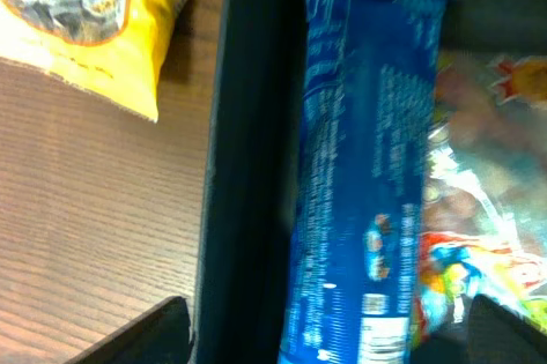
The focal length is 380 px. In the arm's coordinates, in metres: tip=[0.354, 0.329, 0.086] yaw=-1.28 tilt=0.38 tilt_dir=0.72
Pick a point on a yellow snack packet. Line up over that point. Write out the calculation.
Yellow snack packet: at (87, 29)
Where the gripper would land: (353, 247)
Gap right in the image: about -0.119 m
Gap up in the image: about 0.099 m
Image right, in the arm's axes = (cos(yaw), sin(yaw)) = (cos(-1.28), sin(-1.28)) = (0.287, -0.958)
Image up, in the arm's axes = (-sin(yaw), cos(yaw)) = (0.958, 0.287)
Move = gap right * image right + gap up * image up = -0.119 * (0.287, -0.958) + 0.099 * (0.958, 0.287) = (0.061, 0.142) m
New position = tip + move = (0.354, 0.329) + (0.061, 0.142) = (0.415, 0.471) m
Distance to move = sqrt(0.061^2 + 0.142^2) = 0.155 m
Lined up already (within 0.02 m)? 0.155 >= 0.02, so no
